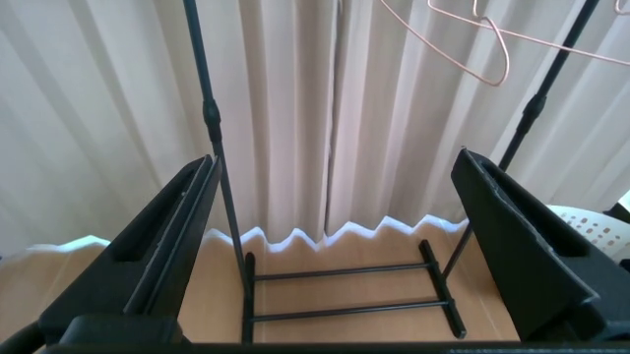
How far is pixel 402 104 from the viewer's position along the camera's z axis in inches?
40.82

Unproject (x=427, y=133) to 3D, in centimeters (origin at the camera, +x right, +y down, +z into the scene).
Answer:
(40.7, -15.6, 115.3)

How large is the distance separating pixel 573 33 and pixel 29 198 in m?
1.73

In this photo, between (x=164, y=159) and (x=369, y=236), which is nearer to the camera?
(x=164, y=159)

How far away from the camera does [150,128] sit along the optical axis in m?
1.02

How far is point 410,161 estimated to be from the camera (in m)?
1.26

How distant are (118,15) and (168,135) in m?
0.37

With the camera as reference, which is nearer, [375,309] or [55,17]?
[55,17]

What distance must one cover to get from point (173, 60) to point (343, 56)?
469 mm

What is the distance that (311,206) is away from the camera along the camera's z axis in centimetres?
129.9

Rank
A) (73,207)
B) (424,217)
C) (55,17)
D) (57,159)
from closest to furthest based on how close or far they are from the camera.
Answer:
1. (55,17)
2. (57,159)
3. (73,207)
4. (424,217)

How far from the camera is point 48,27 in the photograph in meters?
0.80

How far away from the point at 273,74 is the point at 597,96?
1090 mm

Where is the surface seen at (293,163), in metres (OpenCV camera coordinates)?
(-0.072, -0.048, 1.185)

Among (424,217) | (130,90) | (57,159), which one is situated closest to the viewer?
(130,90)

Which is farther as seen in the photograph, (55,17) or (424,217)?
(424,217)

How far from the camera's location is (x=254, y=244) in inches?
57.32

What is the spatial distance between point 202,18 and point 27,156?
31.69 inches

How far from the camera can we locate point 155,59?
0.88 metres

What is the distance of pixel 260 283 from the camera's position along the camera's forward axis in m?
1.31

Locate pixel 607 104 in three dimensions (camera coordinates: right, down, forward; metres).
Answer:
(1.019, -0.249, 1.113)

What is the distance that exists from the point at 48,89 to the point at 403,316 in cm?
138.1

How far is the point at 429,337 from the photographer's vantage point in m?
1.16
